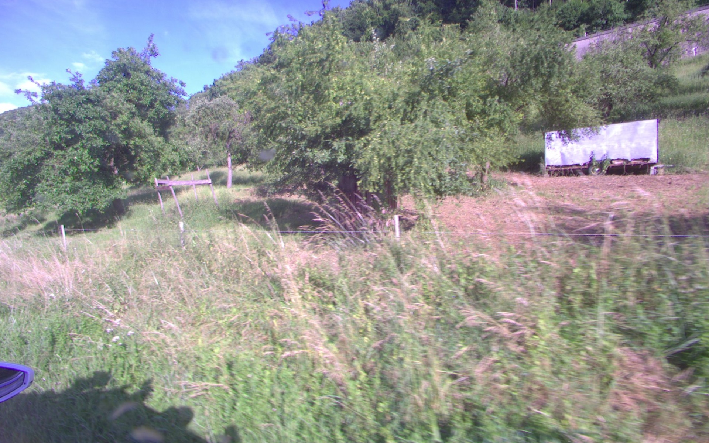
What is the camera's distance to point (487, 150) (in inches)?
369

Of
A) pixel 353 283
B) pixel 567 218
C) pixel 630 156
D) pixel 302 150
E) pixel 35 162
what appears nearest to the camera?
pixel 353 283

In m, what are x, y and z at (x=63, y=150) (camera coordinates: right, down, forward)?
(-12.88, -3.29, 16.01)

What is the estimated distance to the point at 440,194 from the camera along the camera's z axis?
9287 mm

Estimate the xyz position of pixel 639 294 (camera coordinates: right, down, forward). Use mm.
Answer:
(2739, 608, 3491)

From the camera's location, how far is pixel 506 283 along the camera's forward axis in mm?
3562

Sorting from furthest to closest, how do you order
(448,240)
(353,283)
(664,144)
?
(664,144) → (448,240) → (353,283)

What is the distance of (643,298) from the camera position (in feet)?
11.6

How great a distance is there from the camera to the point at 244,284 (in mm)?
5702

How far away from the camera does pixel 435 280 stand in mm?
4170

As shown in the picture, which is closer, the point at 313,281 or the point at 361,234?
the point at 313,281

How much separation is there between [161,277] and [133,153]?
1659cm

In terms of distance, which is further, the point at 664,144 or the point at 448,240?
the point at 664,144

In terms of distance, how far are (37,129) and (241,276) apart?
62.0ft

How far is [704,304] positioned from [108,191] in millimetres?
20163

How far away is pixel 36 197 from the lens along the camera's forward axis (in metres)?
15.1

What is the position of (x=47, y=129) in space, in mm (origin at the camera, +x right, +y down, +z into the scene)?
(-12671, -3913, 14964)

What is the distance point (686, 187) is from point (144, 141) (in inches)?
945

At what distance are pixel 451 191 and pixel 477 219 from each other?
343 cm

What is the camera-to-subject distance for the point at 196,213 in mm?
14235

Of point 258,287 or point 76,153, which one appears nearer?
point 258,287

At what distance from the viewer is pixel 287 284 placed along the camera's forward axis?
15.8 feet

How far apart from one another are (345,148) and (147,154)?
44.4 feet
